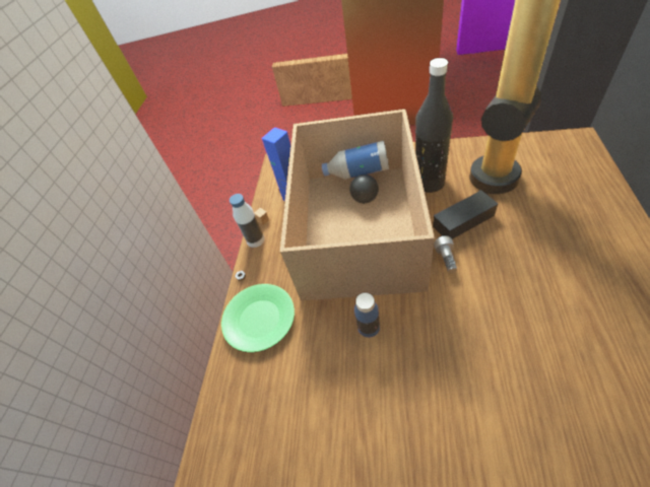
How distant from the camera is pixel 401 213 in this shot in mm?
878

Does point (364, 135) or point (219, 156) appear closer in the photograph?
point (364, 135)

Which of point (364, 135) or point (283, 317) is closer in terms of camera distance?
point (283, 317)

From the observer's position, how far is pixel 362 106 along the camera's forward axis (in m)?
2.07

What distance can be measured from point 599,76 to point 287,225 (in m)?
1.55

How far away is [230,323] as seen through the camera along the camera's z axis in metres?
0.76

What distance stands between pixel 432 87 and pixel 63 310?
2.936 ft

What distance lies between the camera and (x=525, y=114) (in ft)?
2.33

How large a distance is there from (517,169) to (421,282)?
0.39m

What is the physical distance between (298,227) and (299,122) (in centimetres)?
172.5

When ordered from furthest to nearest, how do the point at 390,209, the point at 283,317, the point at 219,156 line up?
the point at 219,156, the point at 390,209, the point at 283,317

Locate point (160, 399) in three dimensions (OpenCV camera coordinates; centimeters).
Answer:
(-49.3, 46.9, 112.1)

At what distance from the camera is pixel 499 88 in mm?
727

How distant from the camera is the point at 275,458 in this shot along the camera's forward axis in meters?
0.60

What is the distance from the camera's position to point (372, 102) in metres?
2.05

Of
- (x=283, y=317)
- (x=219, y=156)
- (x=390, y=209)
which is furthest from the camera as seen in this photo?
(x=219, y=156)

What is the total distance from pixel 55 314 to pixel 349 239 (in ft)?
2.11

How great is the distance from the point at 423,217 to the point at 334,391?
1.128 feet

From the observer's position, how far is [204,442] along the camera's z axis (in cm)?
63.1

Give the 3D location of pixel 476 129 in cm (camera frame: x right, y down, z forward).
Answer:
(82.7, -62.3, 203.1)

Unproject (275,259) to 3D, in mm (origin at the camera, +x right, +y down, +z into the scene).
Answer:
(-113, 36, 855)

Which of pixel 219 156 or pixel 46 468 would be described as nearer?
pixel 46 468

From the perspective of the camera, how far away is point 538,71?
2.213ft
